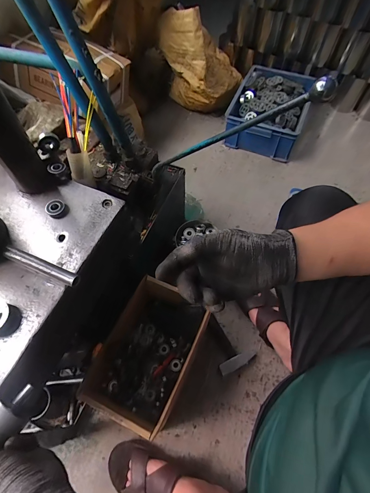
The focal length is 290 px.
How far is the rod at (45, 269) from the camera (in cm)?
46.7
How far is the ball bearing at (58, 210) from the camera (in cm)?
52.9
